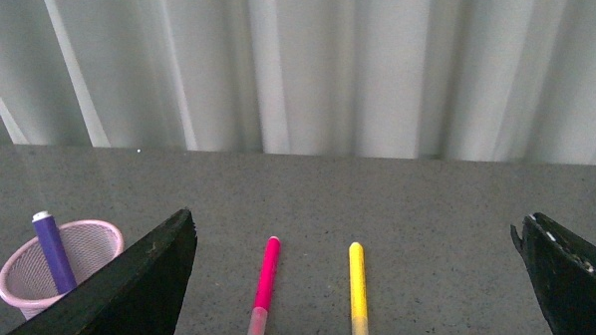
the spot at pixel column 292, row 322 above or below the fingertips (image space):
Below
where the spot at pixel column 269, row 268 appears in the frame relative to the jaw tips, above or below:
Below
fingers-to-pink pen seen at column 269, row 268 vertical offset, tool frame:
Down: 27.2 cm
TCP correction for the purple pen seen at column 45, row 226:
Left: 24.6 cm, down: 17.0 cm
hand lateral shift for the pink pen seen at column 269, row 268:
Left: 6.2 cm
